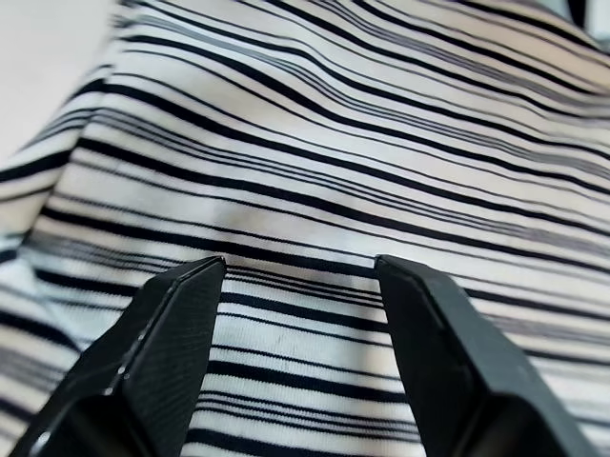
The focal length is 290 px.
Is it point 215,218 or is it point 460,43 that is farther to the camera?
point 460,43

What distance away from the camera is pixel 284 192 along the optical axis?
11.2 centimetres

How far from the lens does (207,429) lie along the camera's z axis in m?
0.089

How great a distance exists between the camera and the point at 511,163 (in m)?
0.140

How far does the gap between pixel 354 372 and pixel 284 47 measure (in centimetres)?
13.5

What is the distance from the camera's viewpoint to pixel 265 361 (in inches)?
3.82

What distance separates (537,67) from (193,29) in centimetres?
17.6

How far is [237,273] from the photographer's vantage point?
0.104 m

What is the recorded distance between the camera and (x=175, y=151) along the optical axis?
0.349 ft

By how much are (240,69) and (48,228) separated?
0.090m

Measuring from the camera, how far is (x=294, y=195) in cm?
11.2

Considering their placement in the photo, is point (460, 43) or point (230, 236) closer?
point (230, 236)

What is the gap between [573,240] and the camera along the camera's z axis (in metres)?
0.132

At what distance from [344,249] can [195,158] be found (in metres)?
0.066

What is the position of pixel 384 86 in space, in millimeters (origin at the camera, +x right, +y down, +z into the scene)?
(38, -75, 137)

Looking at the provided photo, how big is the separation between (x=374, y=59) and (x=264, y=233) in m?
0.102

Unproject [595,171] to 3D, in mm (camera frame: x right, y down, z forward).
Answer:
(148, -38, 145)

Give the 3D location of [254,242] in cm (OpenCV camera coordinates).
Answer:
(-1.9, -0.1, 10.7)

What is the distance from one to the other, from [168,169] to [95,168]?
0.022 m

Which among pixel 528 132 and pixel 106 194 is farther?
pixel 528 132

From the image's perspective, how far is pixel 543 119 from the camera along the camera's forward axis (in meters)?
0.151
